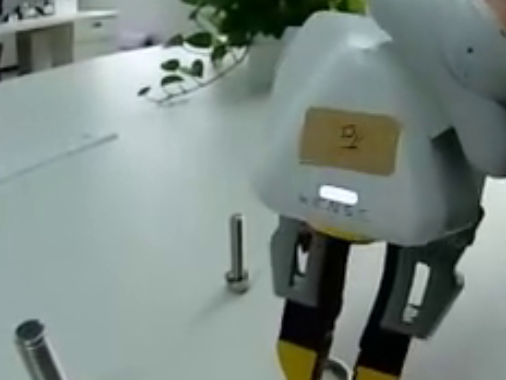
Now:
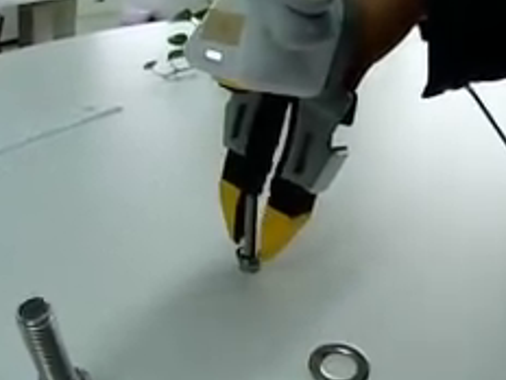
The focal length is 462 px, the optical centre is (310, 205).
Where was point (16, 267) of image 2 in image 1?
[13, 292]
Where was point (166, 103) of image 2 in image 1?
[161, 129]
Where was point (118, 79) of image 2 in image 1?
[115, 106]
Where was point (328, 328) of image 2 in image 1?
hidden
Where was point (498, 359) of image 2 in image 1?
[481, 367]
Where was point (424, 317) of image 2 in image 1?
hidden
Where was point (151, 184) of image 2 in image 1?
[145, 209]
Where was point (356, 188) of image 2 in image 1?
hidden
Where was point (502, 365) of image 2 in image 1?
[486, 374]
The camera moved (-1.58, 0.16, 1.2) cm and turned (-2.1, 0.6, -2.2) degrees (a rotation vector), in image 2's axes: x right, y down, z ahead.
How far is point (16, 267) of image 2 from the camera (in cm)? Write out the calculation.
Same point in image 1: (13, 292)
Lens distortion: too large to triangulate
Depth by eye ≈ 29.3 cm
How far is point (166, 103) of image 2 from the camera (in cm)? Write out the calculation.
Same point in image 1: (161, 129)
Lens distortion: too large to triangulate
Depth by eye ≈ 63.8 cm
